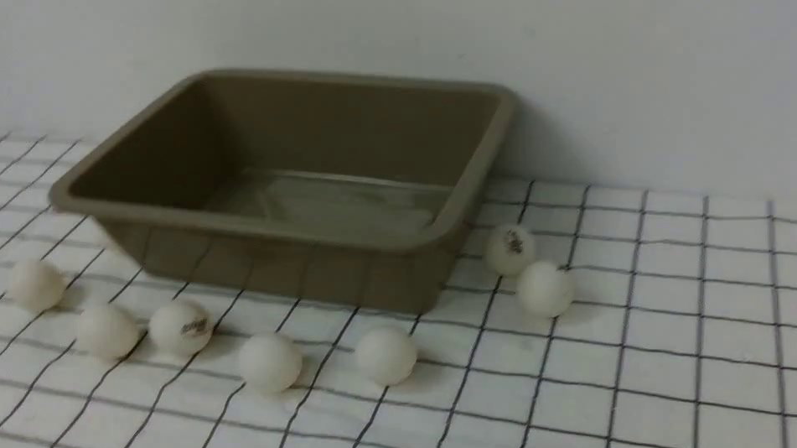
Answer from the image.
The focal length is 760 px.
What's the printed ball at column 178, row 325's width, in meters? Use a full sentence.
To grasp the printed ball at column 178, row 325, the gripper must open about 0.037 m.
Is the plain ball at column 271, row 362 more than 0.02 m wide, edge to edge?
Yes.
